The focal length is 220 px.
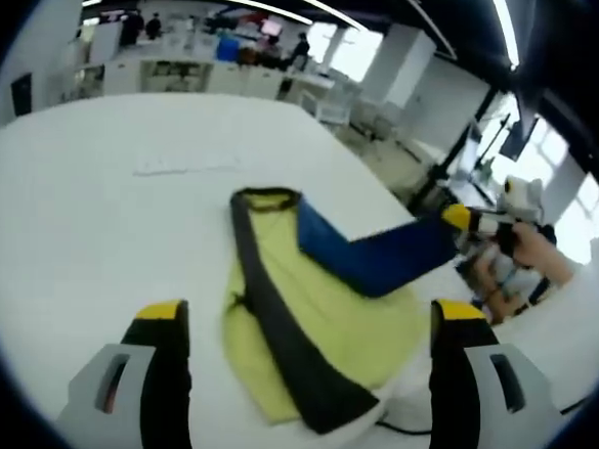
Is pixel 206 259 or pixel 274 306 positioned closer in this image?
pixel 274 306

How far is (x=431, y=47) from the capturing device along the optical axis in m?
2.614

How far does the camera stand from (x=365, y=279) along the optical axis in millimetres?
356

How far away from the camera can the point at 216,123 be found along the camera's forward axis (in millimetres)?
618

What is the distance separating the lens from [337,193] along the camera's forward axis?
0.566m

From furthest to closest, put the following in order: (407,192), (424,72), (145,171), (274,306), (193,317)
(424,72) → (407,192) → (145,171) → (274,306) → (193,317)

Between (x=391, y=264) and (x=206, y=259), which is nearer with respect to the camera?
(x=206, y=259)

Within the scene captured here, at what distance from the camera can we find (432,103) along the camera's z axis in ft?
11.332

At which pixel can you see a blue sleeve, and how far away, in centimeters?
(382, 258), 35.8 centimeters

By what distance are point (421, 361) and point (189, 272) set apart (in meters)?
0.417

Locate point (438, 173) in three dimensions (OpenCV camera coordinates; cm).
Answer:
(54.1, -19.3, 70.5)

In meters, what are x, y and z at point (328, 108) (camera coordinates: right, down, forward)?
(0.289, -1.190, 2.006)

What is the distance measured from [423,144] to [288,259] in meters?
2.221

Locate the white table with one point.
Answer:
[85, 228]

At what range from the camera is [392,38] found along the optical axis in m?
2.779

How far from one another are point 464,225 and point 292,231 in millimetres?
306

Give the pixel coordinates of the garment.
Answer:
(300,320)

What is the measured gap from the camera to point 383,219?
56.2cm

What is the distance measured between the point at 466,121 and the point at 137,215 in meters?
4.874

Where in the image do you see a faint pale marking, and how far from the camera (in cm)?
(182, 163), 43.4 cm

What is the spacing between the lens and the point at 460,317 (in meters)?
0.075
